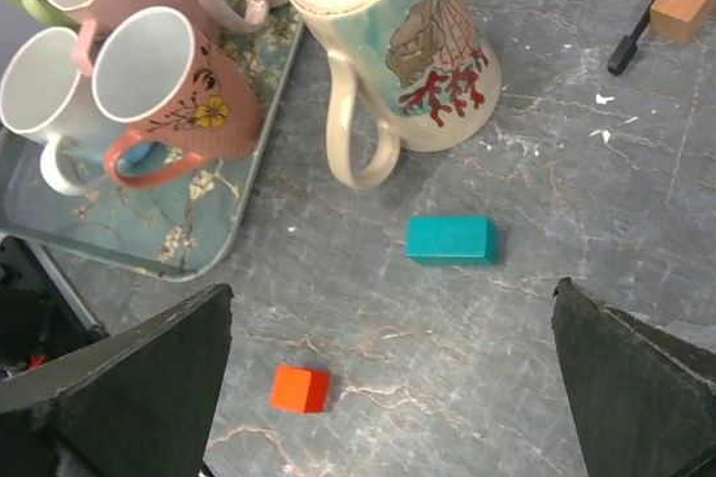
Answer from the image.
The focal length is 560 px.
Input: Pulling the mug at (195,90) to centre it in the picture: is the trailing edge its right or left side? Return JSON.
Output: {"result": "left"}
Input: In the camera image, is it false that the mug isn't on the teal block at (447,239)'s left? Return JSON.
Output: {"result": "yes"}
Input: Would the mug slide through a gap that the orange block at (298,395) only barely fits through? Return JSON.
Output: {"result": "no"}
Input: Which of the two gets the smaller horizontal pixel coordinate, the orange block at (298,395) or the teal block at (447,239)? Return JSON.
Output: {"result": "the orange block"}
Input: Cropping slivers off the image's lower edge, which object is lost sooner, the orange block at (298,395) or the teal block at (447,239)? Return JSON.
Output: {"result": "the orange block"}
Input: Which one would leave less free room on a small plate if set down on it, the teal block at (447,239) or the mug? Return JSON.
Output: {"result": "the mug"}
